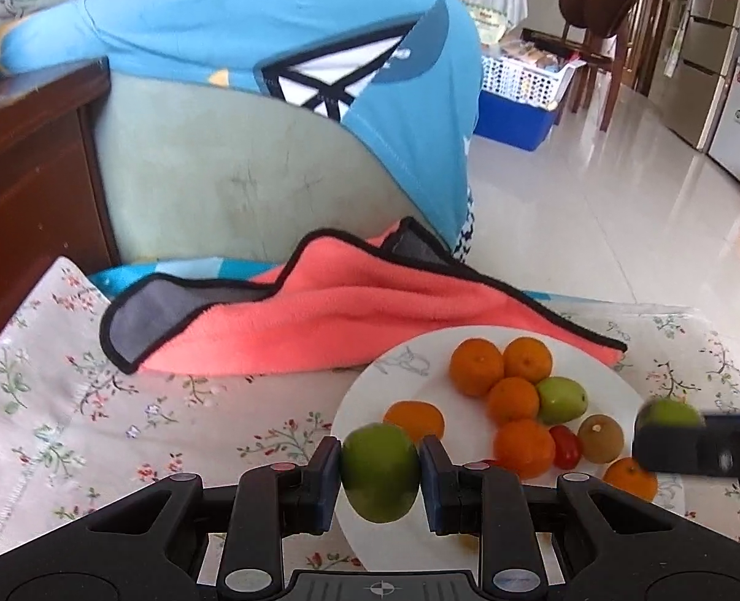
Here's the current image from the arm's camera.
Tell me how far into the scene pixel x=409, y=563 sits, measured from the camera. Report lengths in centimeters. 18.0 centimeters
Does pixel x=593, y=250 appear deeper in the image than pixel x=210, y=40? Yep
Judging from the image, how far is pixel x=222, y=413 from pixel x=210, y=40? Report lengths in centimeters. 25.6 centimeters
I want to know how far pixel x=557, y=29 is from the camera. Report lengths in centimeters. 278.4 centimeters
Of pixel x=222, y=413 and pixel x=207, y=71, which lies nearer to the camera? Pixel x=222, y=413
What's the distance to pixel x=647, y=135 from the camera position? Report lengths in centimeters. 231.4 centimeters
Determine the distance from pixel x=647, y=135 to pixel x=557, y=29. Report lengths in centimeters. 116.1 centimeters
